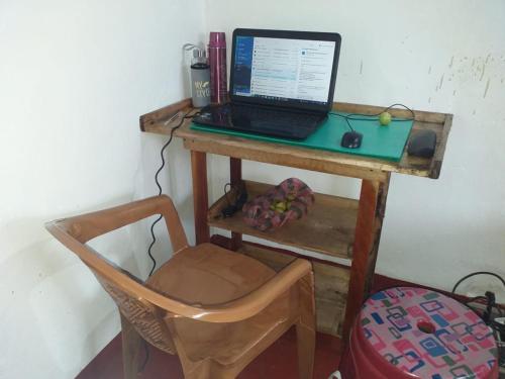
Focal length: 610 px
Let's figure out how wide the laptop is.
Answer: ~0.40 m
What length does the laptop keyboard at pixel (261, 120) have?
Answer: ~0.37 m
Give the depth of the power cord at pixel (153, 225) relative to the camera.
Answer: ~2.08 m
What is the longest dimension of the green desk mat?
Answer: ~0.63 m
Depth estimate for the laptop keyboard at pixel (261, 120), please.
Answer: ~1.88 m
